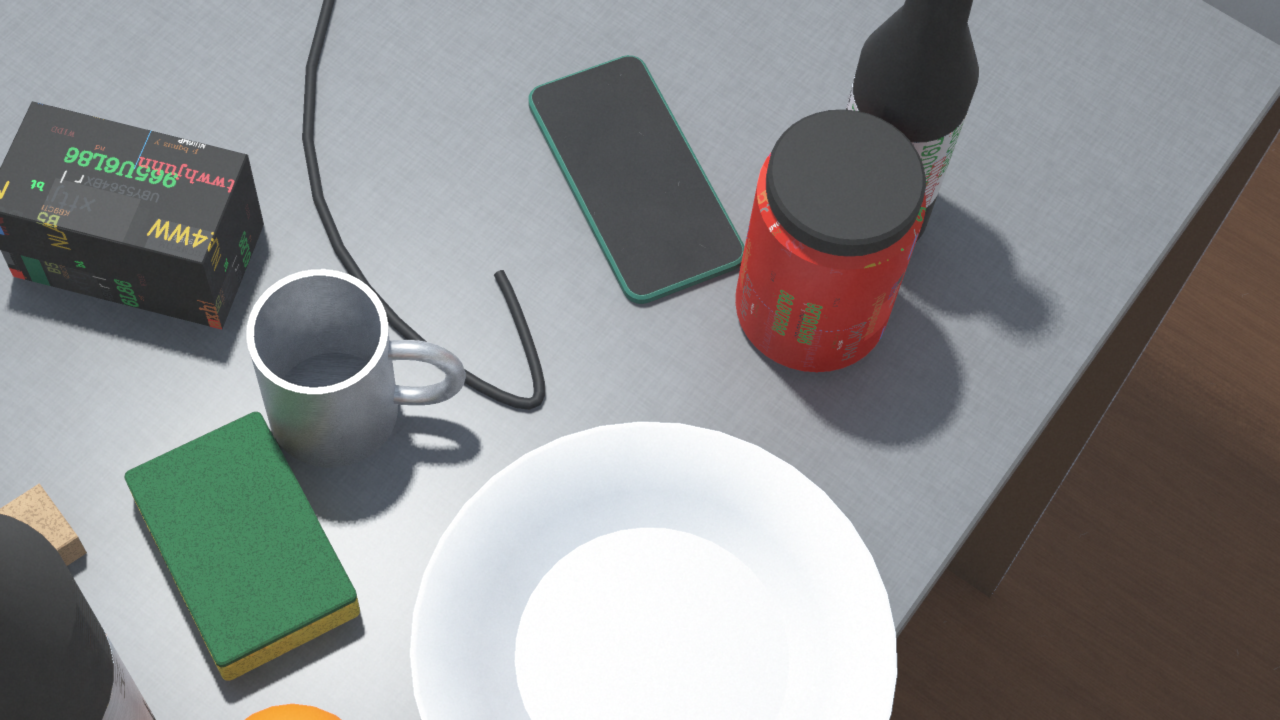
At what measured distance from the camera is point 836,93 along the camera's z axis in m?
1.15

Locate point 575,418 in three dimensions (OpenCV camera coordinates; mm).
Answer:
(-34, 31, 1045)

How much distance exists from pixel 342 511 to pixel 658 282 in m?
0.21

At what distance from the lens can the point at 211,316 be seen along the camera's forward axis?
3.430 feet

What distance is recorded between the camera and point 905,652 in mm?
1967

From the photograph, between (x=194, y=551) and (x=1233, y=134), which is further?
(x=1233, y=134)

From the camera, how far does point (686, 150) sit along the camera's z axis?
1.11 meters

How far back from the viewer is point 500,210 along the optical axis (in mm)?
1099

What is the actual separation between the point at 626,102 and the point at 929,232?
18.6 cm

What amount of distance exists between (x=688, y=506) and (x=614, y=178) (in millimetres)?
199

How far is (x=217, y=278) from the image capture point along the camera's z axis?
1.02 meters

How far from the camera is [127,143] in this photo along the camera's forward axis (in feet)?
3.35

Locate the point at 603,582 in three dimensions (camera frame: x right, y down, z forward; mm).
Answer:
(-18, 112, 1001)

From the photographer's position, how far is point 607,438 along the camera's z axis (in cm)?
101.7

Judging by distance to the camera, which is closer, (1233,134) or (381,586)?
(381,586)

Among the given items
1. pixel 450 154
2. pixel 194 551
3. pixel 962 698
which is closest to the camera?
pixel 194 551

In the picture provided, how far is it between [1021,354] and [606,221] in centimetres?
23.7
